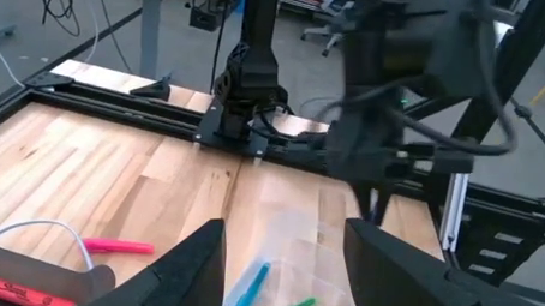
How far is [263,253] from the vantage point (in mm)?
511

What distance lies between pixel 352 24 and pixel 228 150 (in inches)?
14.19

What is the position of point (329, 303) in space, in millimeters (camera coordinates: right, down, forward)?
(70, 185, 474)

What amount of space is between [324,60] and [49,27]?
2367mm

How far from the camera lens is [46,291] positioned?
0.376m

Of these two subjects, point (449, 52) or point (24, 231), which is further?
point (24, 231)

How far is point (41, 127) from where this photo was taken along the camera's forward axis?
2.042ft

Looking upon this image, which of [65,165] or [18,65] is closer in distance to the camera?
[65,165]

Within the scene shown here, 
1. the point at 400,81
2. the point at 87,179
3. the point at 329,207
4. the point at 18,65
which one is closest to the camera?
the point at 400,81

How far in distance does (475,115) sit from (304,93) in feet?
8.094

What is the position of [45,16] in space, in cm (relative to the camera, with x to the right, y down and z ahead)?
(-187.1, -112.5, 313.0)

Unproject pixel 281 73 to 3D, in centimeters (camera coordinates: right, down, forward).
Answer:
(6.9, -64.7, 323.3)

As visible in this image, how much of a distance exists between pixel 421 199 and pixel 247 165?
0.321 m

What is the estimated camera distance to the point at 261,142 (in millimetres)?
685

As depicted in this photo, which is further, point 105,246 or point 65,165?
point 65,165

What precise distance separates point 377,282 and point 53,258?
1.480ft

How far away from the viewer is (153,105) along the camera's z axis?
2.385 feet

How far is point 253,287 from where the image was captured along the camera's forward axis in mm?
456

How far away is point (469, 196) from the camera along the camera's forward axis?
0.732 metres

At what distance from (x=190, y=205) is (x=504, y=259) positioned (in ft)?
1.992

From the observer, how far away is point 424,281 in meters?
0.069

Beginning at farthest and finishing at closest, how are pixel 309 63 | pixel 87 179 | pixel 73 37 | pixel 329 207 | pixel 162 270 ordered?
1. pixel 309 63
2. pixel 73 37
3. pixel 329 207
4. pixel 87 179
5. pixel 162 270

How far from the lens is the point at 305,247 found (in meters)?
0.541
